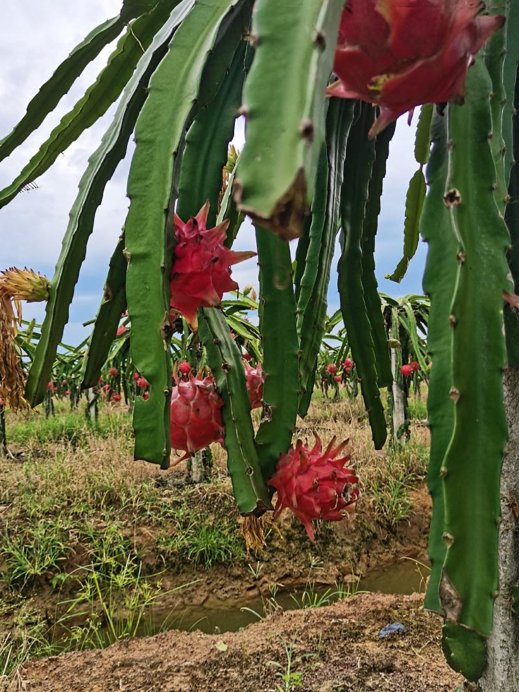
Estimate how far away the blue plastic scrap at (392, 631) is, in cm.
174.2
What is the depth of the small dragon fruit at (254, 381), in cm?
70.4
